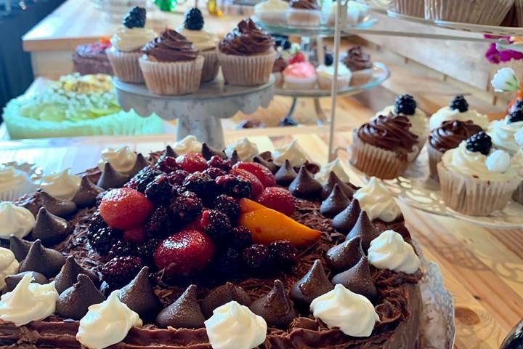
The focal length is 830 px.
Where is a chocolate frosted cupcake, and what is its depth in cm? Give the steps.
Position in the image: (383, 146)
Edges: (358, 169), (410, 122)
Size in the image = √((410 − 358)² + (169 − 122)²) = 70 px
Physical size ≈ 6.7 cm
Depth = focal length × physical size / size in the image = 830 × 6.7 / 70 = 79.4 cm
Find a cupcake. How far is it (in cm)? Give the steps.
Position in the image: (476, 177)
Edges: (456, 147), (499, 209)
Size in the image = √((499 − 456)² + (209 − 147)²) = 75 px
Physical size ≈ 6.5 cm
Depth = focal length × physical size / size in the image = 830 × 6.5 / 75 = 71.9 cm
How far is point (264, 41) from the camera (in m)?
0.885
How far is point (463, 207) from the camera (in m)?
0.709
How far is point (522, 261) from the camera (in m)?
0.697
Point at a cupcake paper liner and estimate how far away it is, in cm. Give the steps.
Position in the image: (474, 193)
Edges: (440, 187), (510, 198)
Size in the image = √((510 − 440)² + (198 − 187)²) = 71 px
Physical size ≈ 6.1 cm
Depth = focal length × physical size / size in the image = 830 × 6.1 / 71 = 71.3 cm
